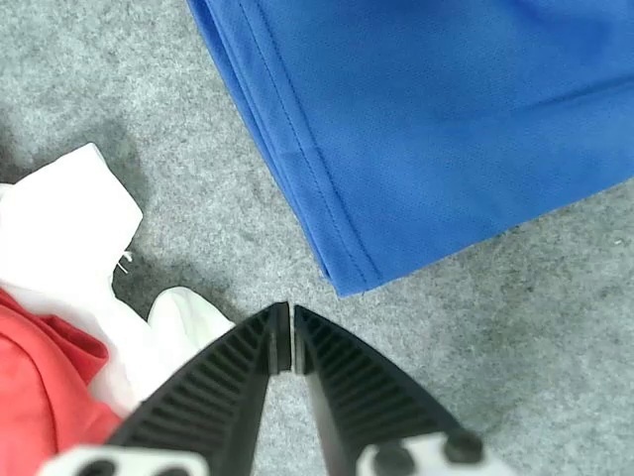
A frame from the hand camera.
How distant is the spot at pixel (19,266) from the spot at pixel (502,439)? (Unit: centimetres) ~25.1 cm
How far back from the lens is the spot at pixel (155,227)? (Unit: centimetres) ~21.7 cm
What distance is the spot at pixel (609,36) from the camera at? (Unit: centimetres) ~18.4 cm
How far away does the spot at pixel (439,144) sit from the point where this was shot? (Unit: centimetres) ~19.5 cm
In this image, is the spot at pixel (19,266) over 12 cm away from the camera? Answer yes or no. yes
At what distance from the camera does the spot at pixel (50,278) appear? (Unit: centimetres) ~18.5 cm
